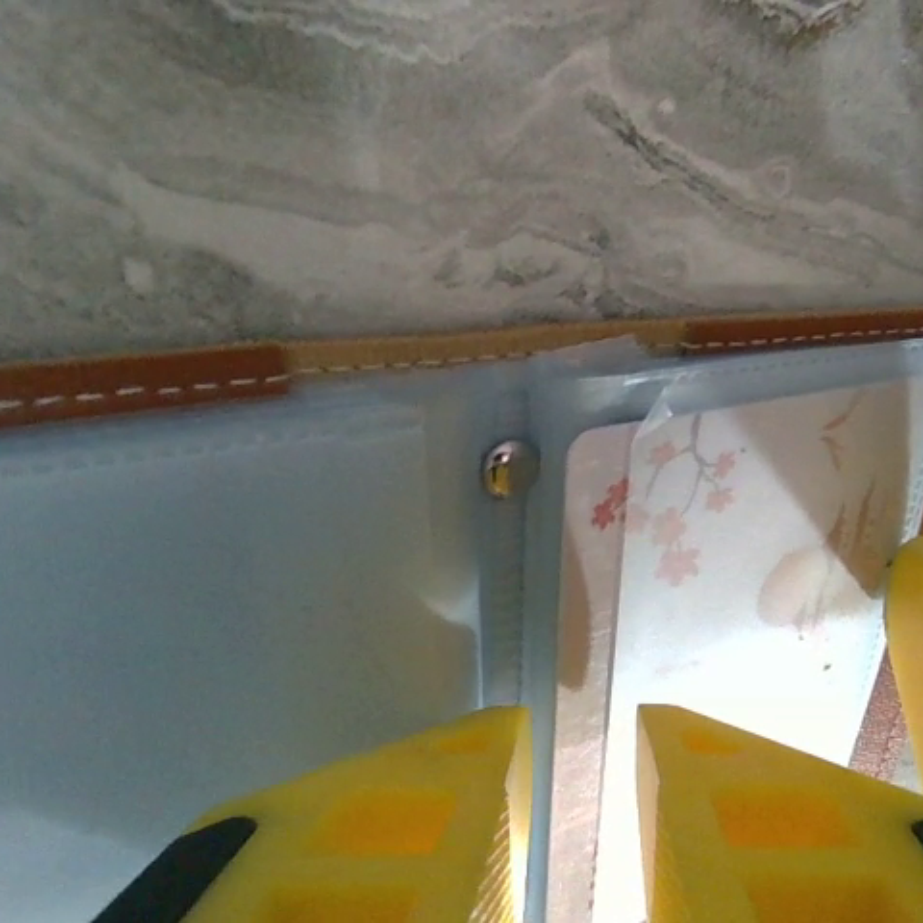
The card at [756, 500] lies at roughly 9.4 centimeters from the camera.
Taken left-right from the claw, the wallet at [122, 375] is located 4.1 centimeters left.
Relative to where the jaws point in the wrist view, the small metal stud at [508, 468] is 3.6 centimeters up.
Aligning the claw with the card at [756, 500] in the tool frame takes 2.1 centimeters right and 2.7 centimeters up.
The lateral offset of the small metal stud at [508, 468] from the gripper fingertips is 0.8 centimeters left.
